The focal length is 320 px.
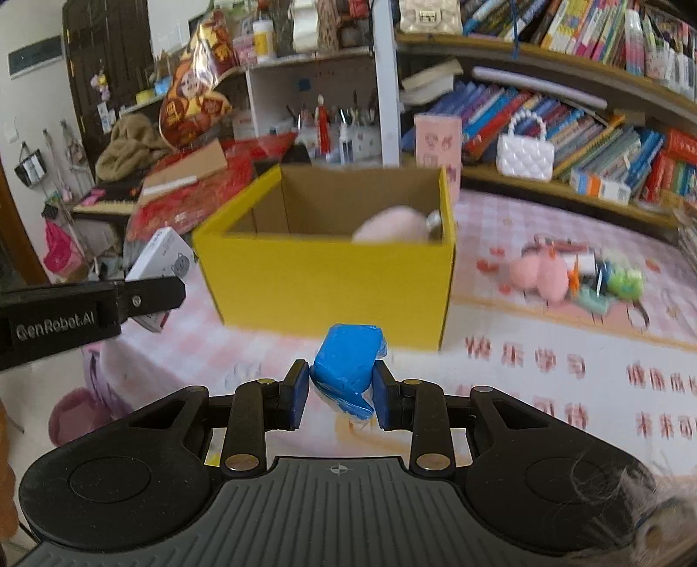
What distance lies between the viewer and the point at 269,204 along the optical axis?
42.4 centimetres

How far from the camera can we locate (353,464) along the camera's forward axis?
0.188ft

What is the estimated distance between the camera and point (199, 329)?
35.0 centimetres

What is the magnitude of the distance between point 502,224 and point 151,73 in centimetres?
157.8

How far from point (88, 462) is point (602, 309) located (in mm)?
446

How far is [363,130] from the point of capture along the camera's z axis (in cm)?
77.0

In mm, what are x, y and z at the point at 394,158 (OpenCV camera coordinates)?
(123, -282, 653)

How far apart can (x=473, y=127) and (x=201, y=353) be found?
2.202 feet

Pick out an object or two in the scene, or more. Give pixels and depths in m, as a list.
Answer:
- fuzzy pink toy (543, 275): 0.321 m
- soft blue packet (346, 364): 0.132 m
- open yellow box (331, 288): 0.278 m
- counter (523, 314): 0.322 m

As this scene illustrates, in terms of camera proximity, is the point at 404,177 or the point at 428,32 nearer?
the point at 404,177

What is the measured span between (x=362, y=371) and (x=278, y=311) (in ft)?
0.643

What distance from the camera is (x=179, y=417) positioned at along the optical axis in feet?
0.228

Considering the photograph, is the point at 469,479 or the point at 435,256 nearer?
the point at 469,479

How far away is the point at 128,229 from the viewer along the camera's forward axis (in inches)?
24.90

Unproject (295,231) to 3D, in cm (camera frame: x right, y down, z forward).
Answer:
(-6.4, -9.0, 49.8)

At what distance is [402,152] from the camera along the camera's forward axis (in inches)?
27.59

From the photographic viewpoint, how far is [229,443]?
2.48 inches

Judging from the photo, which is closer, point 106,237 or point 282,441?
point 282,441
